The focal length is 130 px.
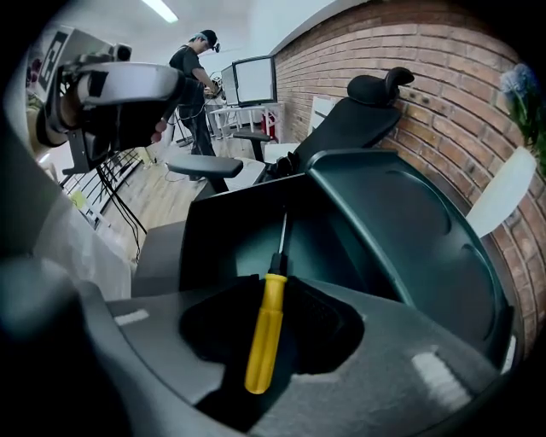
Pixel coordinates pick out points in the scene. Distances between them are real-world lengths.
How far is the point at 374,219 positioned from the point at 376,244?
1.8 centimetres

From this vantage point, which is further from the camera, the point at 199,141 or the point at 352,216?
the point at 199,141

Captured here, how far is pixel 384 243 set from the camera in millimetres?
61

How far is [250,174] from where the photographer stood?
63.9 centimetres

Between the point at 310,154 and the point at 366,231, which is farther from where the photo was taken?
the point at 310,154

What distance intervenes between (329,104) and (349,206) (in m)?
0.91

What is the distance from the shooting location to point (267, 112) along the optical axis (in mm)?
1127

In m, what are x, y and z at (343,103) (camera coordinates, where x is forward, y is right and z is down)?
(0.448, 0.326, -0.511)

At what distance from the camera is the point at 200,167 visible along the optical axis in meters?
0.32

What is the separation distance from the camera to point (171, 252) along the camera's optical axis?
0.13 meters

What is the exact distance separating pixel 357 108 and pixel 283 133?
1.57 metres

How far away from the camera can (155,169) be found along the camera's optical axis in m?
1.97

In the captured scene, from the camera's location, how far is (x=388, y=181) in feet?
0.31

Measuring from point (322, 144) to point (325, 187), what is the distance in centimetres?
47.9

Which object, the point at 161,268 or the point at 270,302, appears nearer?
the point at 270,302

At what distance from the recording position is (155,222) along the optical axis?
1.12m

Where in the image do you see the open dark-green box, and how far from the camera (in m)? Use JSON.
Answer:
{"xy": [217, 243], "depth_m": 0.133}

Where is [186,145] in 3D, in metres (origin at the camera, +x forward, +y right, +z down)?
(2.533, -2.048, -1.625)
